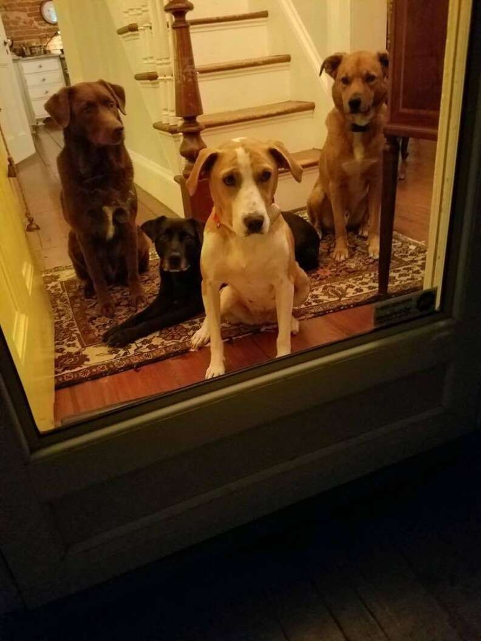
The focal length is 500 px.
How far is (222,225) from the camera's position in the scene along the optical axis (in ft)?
4.58

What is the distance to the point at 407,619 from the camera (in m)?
0.90

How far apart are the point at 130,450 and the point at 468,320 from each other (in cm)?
76

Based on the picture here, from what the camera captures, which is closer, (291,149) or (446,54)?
(446,54)

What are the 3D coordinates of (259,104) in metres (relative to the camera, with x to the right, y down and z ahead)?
(0.11, -1.27, 2.95)

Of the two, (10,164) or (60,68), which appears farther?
(60,68)

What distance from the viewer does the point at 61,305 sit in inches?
82.5

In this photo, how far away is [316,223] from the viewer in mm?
2545

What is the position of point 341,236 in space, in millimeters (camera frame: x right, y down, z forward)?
(463, -385, 2289)

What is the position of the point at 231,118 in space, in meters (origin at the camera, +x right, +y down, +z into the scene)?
(-0.05, -1.04, 2.58)

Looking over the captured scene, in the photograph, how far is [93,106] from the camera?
5.82 feet

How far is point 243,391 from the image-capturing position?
0.96 metres

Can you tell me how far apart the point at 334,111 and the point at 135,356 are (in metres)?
1.45

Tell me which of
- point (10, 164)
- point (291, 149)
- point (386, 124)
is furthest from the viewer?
point (291, 149)

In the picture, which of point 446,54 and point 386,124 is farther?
point 386,124

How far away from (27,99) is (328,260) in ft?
13.6

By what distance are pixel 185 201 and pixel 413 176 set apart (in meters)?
1.42

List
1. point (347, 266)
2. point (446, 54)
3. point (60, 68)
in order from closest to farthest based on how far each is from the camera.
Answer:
point (446, 54)
point (347, 266)
point (60, 68)

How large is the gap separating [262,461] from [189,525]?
20 centimetres

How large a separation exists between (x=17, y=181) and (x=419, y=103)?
1627mm

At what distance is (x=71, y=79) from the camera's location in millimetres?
3551

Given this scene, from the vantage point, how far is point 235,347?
66.6 inches

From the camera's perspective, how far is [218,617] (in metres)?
0.95
